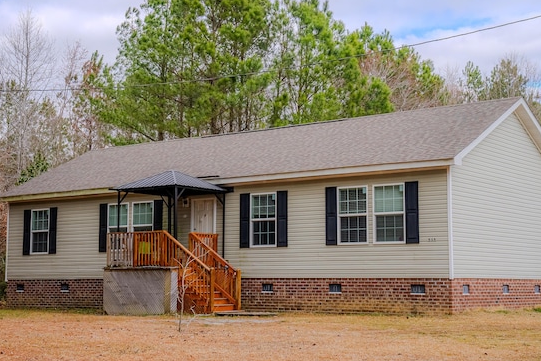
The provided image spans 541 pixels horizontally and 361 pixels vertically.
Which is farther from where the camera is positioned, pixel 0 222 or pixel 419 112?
pixel 0 222

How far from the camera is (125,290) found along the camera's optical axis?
19.8 metres

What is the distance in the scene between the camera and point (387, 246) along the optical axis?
18.3 meters

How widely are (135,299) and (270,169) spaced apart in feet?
15.0

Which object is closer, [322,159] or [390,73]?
[322,159]

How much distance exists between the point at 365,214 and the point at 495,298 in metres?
3.78

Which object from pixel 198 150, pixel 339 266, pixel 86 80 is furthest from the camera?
pixel 86 80

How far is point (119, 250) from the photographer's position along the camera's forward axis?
20.5 metres

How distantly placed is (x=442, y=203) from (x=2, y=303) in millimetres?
15998

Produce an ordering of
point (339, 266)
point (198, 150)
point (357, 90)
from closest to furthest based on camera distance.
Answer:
point (339, 266) < point (198, 150) < point (357, 90)

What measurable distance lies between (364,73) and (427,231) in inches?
896

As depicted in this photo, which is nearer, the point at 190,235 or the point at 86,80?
the point at 190,235

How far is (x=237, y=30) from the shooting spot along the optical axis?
111 feet

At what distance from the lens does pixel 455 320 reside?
647 inches

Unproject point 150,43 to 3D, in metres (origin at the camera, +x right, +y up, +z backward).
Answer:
(-5.04, 5.75, -34.18)

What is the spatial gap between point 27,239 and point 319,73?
15.1 metres

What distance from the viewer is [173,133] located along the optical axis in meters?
35.1

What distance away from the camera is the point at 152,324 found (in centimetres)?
1585

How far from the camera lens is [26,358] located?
10.5 m

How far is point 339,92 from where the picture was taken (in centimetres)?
3464

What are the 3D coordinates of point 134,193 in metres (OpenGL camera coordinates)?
(-3.76, -0.36, -22.49)

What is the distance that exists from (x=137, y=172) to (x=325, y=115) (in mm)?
11874

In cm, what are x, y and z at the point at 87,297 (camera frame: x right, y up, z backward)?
(-526, -336, -2337)
